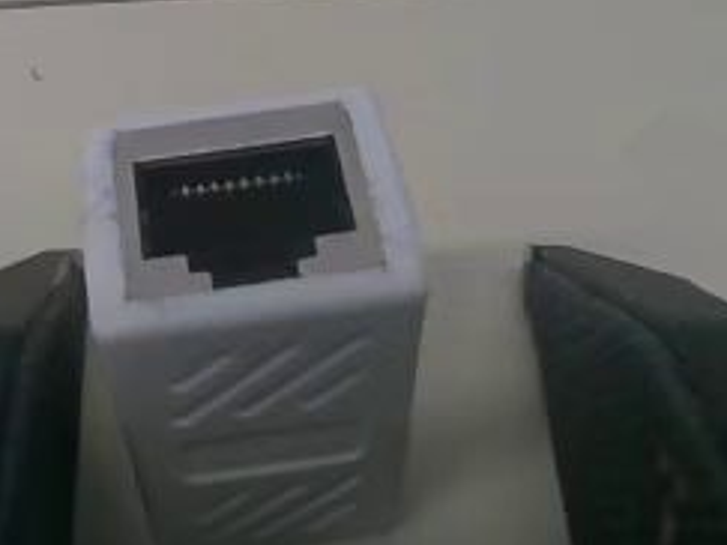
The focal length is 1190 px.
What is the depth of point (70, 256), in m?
0.10
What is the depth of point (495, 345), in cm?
9.9
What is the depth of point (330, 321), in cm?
7.8
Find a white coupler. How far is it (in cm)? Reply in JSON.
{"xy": [252, 327], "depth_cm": 7.7}
